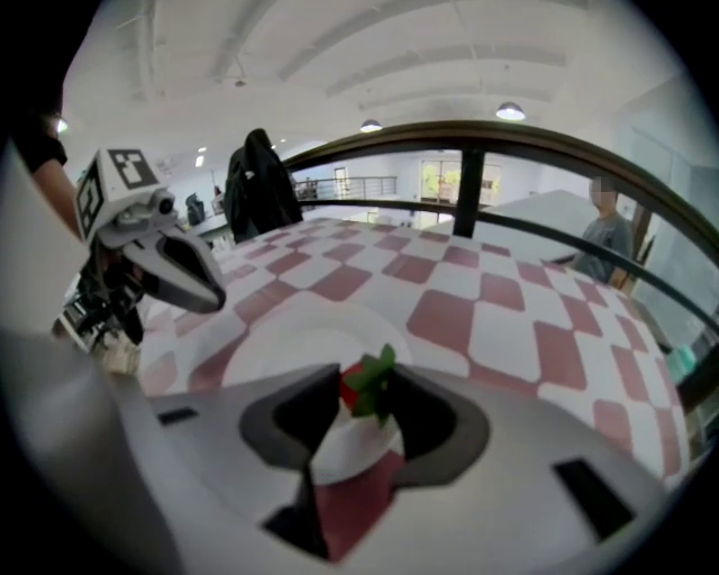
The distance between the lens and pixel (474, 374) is 11.2 cm.
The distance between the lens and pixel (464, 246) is 31.6 cm.
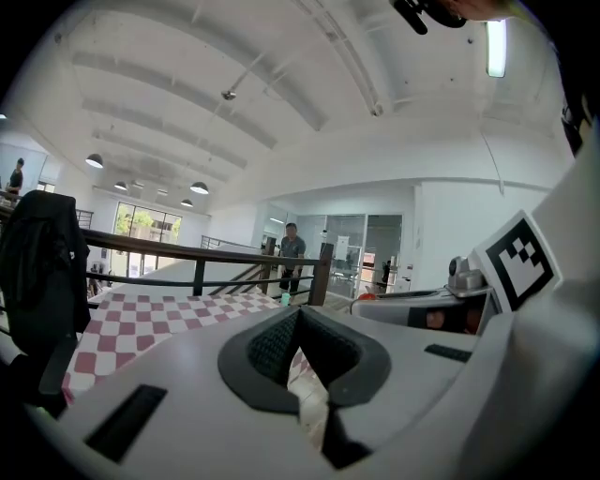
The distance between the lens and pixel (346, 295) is 367.4 cm.
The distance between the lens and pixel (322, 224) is 432.8 cm.
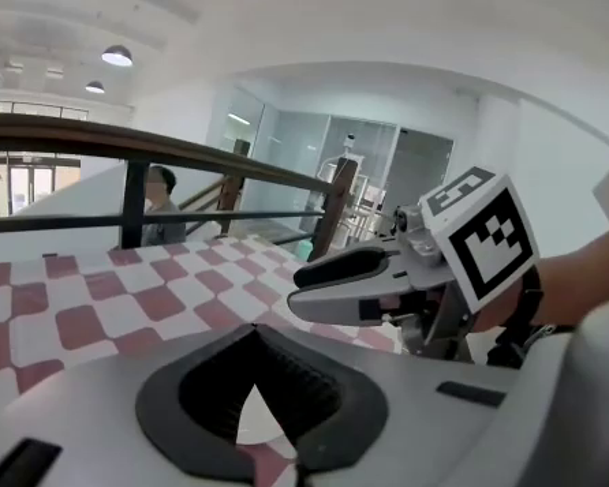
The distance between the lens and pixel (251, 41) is 178.5 cm.
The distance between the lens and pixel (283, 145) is 394.6 cm.
